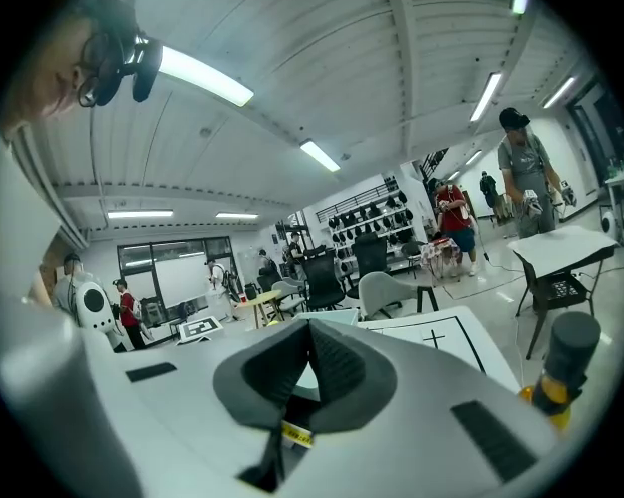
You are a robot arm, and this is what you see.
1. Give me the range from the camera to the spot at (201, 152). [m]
roughly 1.577 m
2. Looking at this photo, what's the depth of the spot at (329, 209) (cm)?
roughly 525.4 cm
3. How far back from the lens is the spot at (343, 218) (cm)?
roughly 343.7 cm
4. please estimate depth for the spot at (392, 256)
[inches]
roughly 128.1 in
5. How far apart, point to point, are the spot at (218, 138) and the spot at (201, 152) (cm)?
roughly 34.0 cm
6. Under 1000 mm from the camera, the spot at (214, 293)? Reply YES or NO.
NO
